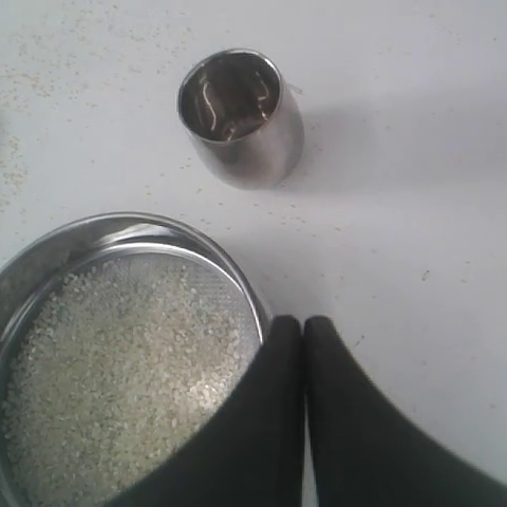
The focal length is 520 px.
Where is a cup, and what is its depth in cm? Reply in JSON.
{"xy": [238, 110], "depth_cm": 35.5}
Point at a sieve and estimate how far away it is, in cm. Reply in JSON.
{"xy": [149, 245], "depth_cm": 36.1}
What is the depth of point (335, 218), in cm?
34.9
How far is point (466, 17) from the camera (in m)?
0.384
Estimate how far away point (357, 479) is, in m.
0.062
